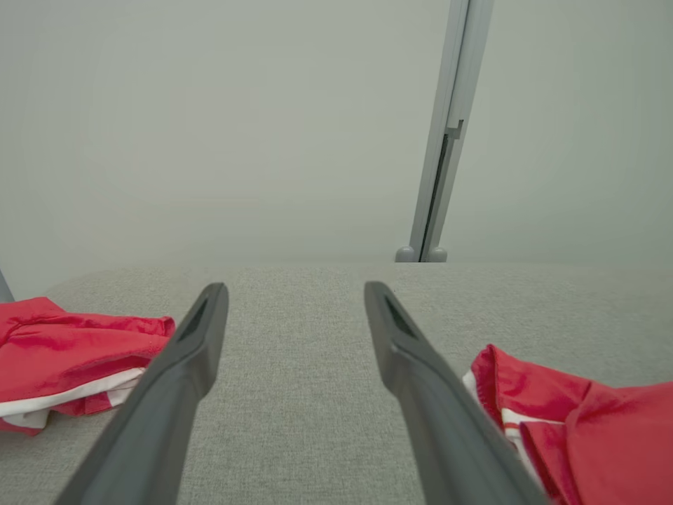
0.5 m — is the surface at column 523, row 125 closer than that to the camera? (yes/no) No.
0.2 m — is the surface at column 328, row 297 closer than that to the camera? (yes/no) No.
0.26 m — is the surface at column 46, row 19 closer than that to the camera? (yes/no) No.
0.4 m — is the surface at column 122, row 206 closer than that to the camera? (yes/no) No.
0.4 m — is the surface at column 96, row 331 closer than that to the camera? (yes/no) Yes.
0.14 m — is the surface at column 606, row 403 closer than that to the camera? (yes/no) No.
